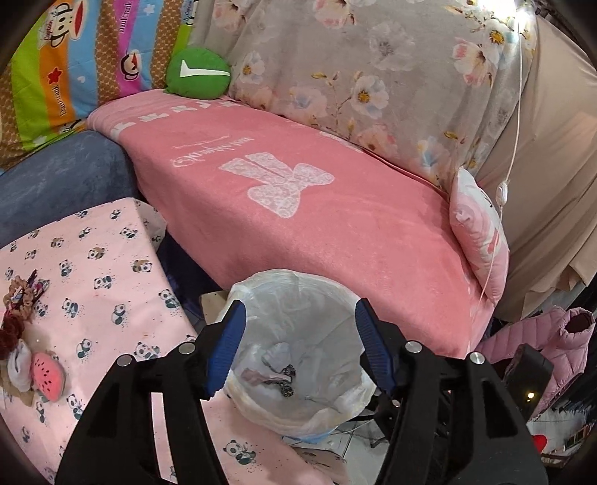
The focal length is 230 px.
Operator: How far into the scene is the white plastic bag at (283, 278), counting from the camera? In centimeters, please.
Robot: 36.8
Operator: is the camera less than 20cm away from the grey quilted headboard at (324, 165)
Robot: not in view
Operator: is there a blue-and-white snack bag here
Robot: nope
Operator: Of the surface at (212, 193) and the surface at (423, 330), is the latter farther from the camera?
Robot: nope
